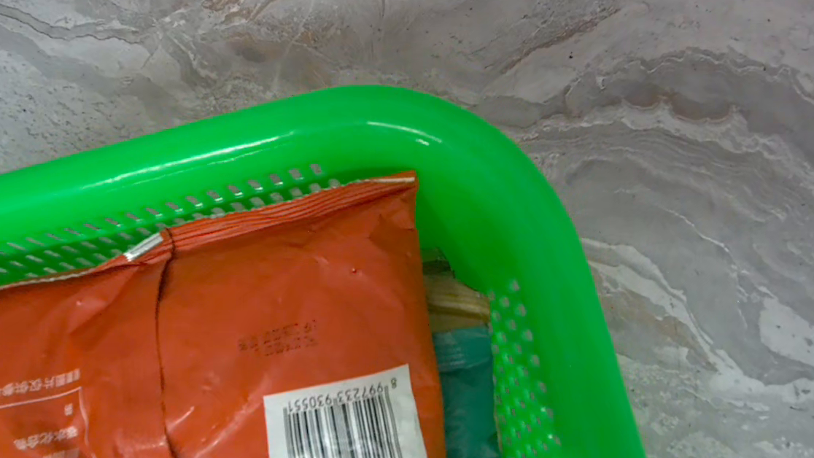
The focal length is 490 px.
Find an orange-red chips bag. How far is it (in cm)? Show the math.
Pixel: (303, 390)
Edges: (174, 452), (442, 420)
Apparent size = sqrt((442 - 174)**2 + (452 - 420)**2) = 270 px
Physical size ~ 8.4 cm
Distance = focal length * physical size / apparent size = 490 * 8.4 / 270 = 15.2 cm
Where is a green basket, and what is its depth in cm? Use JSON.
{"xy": [518, 223], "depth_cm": 15.0}
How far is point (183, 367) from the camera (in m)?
0.153
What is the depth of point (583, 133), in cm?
23.9
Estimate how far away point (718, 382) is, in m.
0.213
